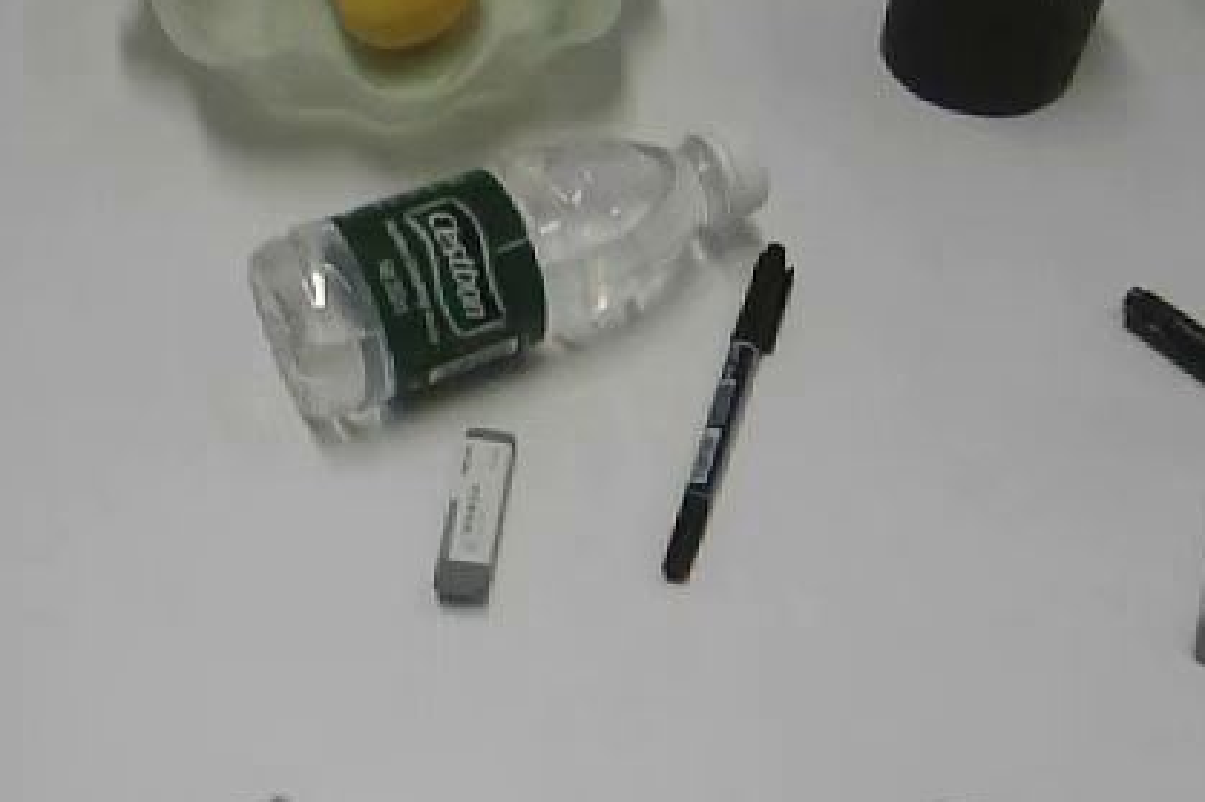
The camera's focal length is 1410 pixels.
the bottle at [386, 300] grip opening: 2.1 inches
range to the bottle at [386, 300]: 16.5 inches
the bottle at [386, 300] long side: 6.8 inches
